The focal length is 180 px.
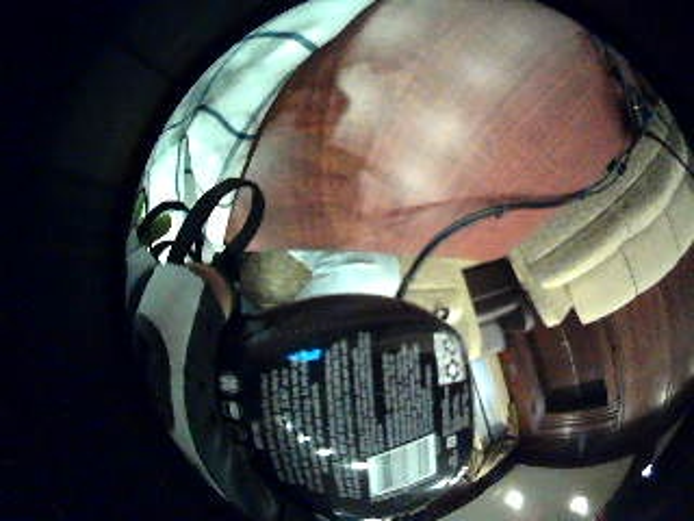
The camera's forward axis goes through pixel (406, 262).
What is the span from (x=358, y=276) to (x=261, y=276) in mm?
448

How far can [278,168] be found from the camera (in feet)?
0.30

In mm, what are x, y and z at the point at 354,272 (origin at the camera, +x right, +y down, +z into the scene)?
(-85, 16, 281)

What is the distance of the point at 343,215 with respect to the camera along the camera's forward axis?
15.5cm

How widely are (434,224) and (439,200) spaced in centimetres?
3.8

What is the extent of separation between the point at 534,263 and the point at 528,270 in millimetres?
52

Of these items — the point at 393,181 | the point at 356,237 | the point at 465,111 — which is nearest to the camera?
the point at 465,111

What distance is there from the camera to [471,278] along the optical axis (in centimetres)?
145.5

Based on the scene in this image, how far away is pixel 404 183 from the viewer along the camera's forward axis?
13.7 centimetres

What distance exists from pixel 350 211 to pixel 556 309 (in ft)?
3.51

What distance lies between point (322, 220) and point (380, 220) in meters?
0.06

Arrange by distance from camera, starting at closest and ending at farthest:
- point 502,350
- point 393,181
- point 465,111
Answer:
point 465,111 → point 393,181 → point 502,350

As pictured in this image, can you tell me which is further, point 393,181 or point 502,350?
point 502,350

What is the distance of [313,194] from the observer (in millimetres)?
123

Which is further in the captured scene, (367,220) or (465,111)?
(367,220)

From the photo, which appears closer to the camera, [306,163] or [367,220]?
[306,163]

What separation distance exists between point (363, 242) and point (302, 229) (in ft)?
0.23

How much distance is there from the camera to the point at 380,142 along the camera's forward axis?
0.328ft

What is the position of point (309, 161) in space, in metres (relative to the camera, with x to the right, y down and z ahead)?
(-0.068, -0.070, 0.098)

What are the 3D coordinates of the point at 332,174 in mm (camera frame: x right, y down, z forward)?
(-55, -65, 113)

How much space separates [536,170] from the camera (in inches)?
5.30

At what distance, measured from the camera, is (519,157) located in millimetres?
123

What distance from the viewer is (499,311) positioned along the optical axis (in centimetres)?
132.3
